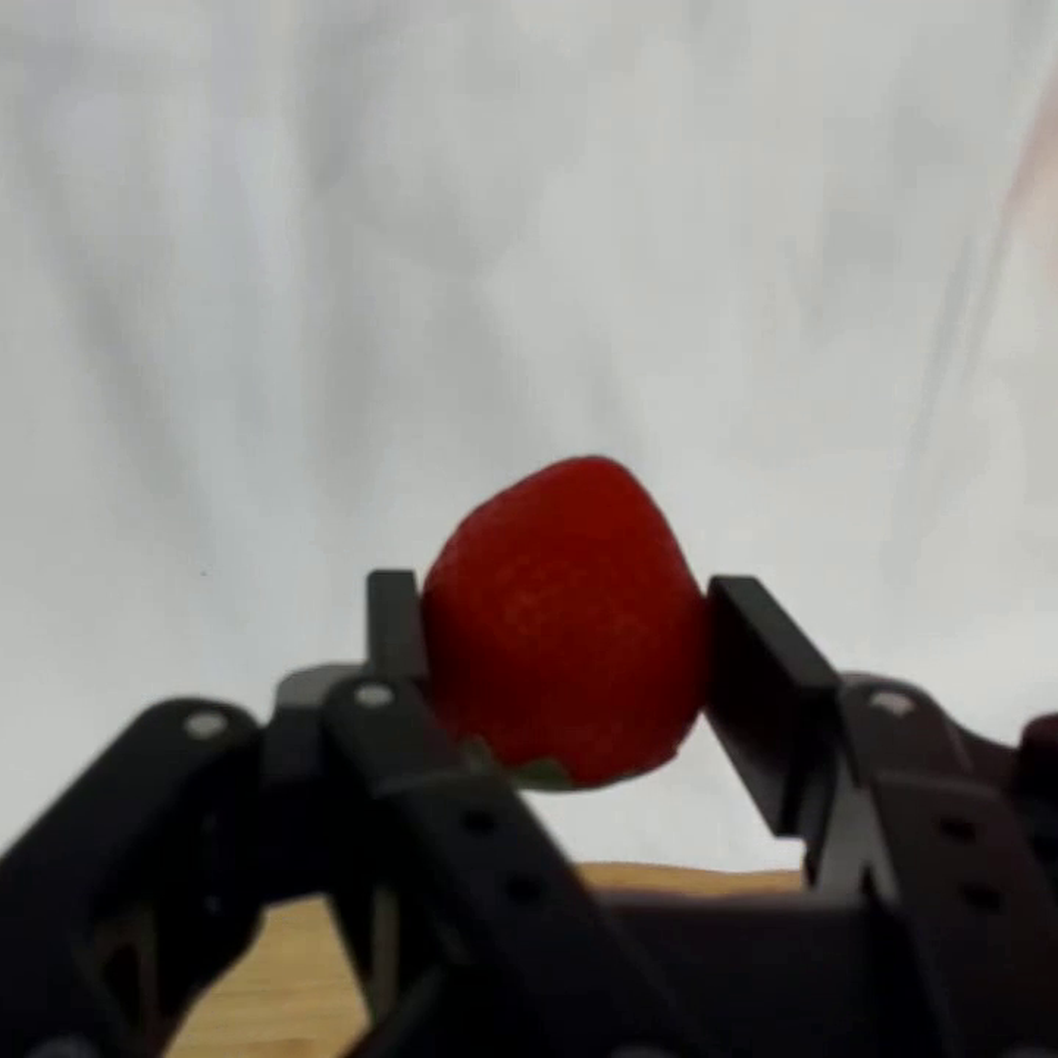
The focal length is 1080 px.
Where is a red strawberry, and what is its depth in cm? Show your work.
Location: (562, 600)
Edge pixels: (492, 499), (630, 775)
Size in pixels = √((630 − 492)² + (775 − 499)²) = 309 px
True size ≈ 4.6 cm
Depth = focal length × true size / size in pixels = 1080 × 4.6 / 309 = 16.1 cm
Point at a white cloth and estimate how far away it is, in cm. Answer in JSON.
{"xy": [144, 288], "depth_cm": 24.5}
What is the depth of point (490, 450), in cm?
26.2
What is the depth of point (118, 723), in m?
0.301
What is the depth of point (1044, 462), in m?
0.262
